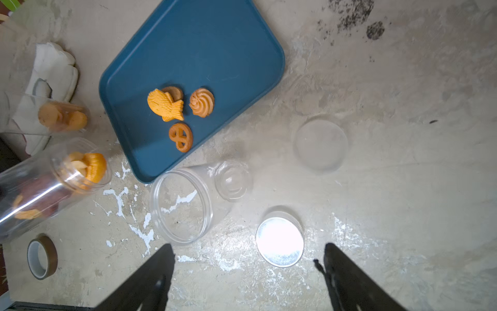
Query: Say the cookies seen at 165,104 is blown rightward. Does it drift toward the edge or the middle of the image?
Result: the middle
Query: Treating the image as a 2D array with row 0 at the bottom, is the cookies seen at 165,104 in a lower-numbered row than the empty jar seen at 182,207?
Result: no
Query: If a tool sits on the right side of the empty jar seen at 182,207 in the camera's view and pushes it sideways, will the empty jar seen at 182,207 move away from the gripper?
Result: yes
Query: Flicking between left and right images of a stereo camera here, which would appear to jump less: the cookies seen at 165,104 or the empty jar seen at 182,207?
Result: the cookies
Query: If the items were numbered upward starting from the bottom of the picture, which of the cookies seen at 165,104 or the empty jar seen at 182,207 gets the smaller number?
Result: the empty jar
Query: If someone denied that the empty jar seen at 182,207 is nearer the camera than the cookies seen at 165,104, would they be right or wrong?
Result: wrong
